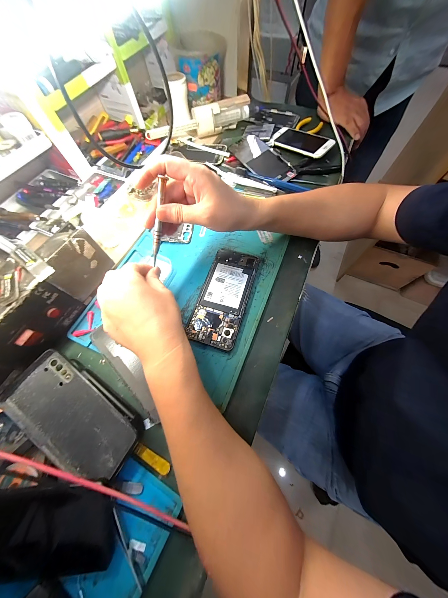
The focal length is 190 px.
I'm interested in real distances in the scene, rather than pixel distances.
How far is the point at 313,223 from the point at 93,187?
458mm

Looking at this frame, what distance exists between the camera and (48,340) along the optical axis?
0.255 meters

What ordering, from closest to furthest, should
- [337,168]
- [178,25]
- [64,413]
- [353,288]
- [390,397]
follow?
[64,413] < [390,397] < [337,168] < [178,25] < [353,288]

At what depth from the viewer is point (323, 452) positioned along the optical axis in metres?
0.374

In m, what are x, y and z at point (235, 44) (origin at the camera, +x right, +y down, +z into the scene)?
(0.029, -0.631, 0.479)

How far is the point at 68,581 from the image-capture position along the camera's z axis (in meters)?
0.174

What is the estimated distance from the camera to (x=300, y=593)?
138mm

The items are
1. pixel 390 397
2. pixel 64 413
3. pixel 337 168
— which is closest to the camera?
pixel 64 413

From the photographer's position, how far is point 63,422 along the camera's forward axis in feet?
0.716

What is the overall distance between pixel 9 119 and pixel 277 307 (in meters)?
0.518

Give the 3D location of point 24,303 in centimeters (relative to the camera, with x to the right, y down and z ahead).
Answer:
(-22.4, 0.5, 21.6)

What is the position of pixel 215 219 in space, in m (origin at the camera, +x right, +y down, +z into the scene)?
(-0.011, -0.099, 0.239)

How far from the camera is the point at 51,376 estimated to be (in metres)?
0.237

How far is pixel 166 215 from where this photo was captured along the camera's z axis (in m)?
0.238

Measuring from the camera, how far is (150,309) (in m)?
0.192

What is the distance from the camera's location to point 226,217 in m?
0.242

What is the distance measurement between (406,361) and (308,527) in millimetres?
819

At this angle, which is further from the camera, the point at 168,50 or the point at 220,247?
the point at 168,50

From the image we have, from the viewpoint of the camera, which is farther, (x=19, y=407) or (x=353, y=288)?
(x=353, y=288)

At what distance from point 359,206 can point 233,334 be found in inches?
10.37

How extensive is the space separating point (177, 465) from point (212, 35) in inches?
33.22

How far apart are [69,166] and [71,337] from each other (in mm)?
357
